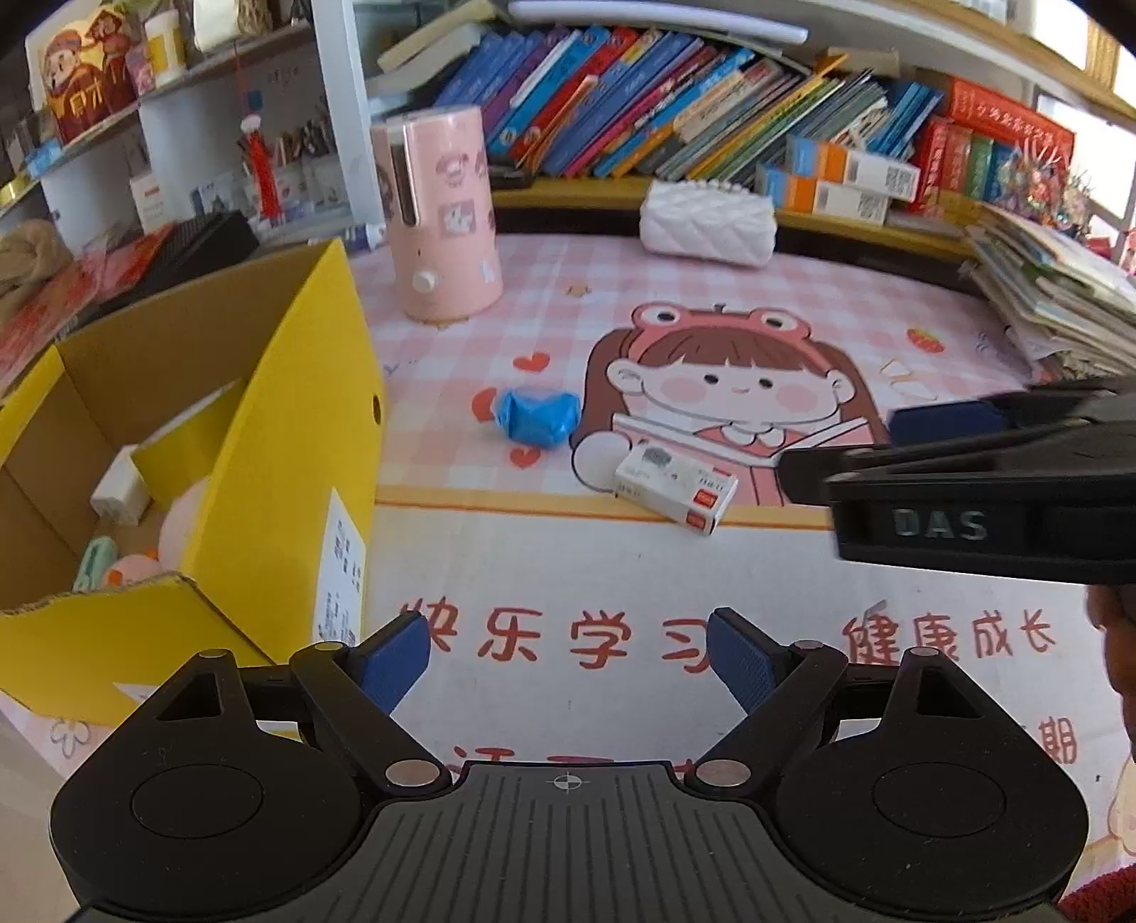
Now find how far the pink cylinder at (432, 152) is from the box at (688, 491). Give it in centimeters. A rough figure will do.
27 cm or so.
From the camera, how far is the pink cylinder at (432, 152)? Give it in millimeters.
I'd say 291 mm.
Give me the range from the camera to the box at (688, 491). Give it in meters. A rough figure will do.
It's roughly 0.25 m from the lens.
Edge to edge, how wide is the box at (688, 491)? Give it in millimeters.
Something like 32 mm.
